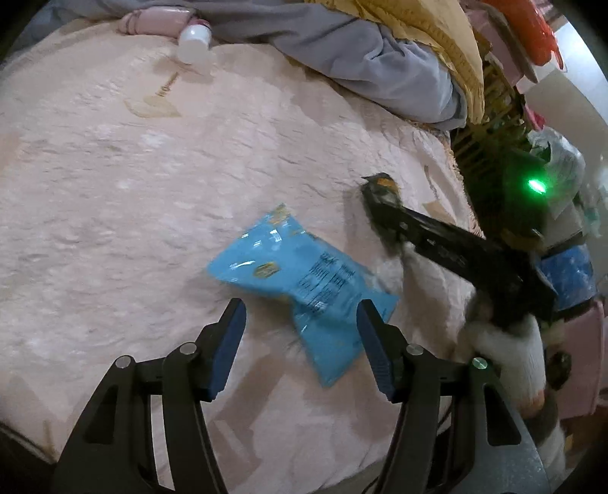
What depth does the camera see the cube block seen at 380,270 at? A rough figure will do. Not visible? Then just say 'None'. None
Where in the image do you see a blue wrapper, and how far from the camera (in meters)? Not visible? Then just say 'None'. 304,277, 0.15 meters
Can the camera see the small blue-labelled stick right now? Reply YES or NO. NO
